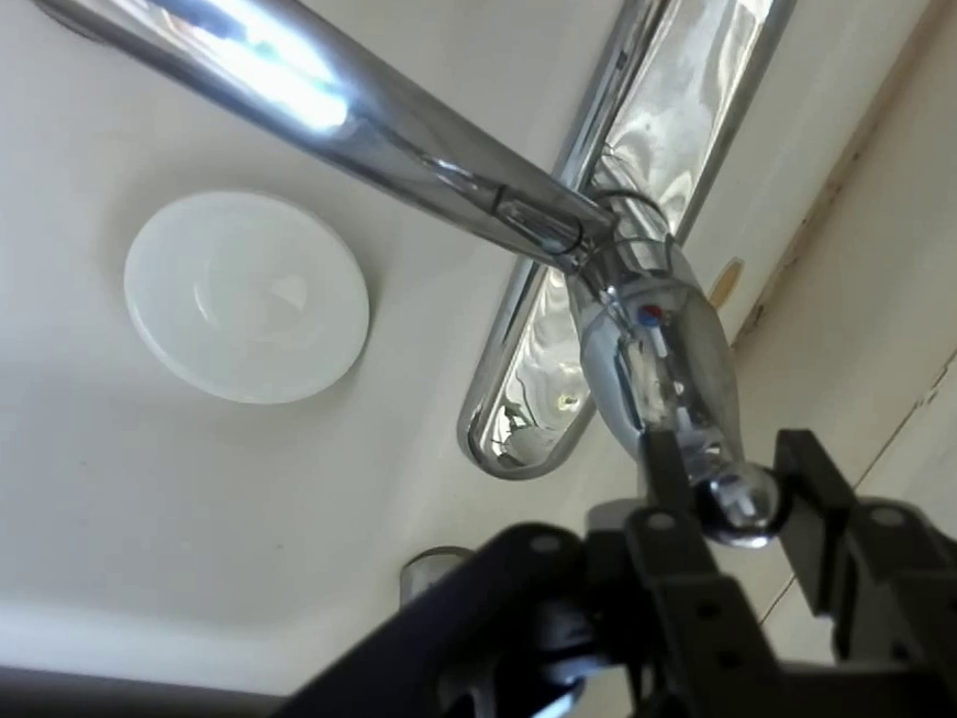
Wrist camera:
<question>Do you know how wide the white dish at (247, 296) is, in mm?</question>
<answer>139 millimetres</answer>
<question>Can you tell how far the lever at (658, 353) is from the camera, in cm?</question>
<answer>23.4 centimetres</answer>
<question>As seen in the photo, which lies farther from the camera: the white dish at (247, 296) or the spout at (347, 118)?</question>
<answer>the white dish</answer>
